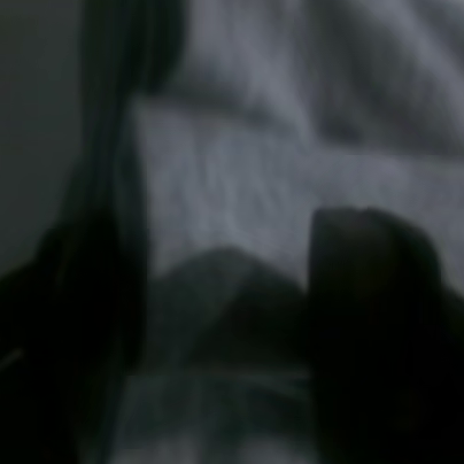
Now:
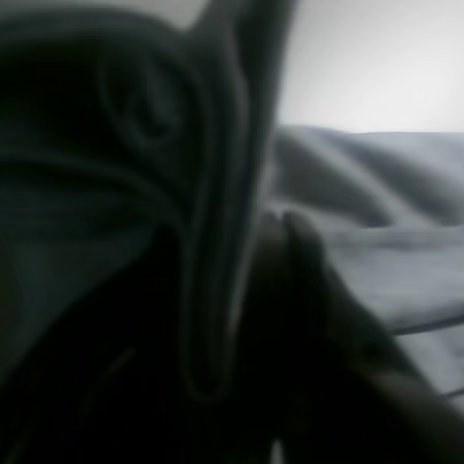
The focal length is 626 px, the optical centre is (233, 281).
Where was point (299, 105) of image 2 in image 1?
out of view
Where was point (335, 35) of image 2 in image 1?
out of view
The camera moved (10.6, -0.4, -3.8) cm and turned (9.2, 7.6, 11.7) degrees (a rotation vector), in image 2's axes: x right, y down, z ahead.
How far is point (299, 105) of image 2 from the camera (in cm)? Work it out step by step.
In image 1: out of view, so can't triangulate
Depth by eye ~ 30.3 cm
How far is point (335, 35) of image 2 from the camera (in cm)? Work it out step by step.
In image 1: out of view, so can't triangulate
Depth by eye ~ 33.2 cm
